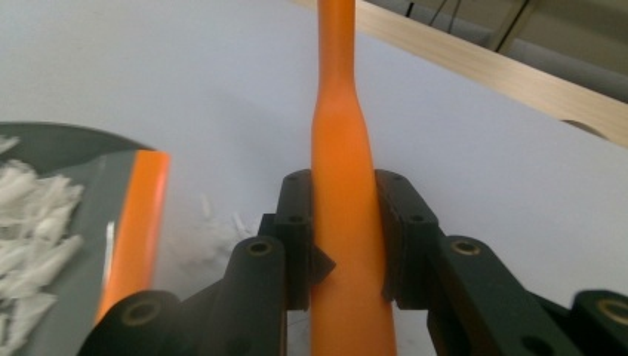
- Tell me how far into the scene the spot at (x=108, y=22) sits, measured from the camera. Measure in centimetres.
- 26.7 cm
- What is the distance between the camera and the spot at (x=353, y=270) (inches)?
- 3.3 in
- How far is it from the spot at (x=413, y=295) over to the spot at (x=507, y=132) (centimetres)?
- 19.8 cm
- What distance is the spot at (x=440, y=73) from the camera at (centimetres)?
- 26.6 cm
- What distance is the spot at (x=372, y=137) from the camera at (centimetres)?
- 21.5 cm
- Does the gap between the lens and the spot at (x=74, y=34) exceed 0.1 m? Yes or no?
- yes
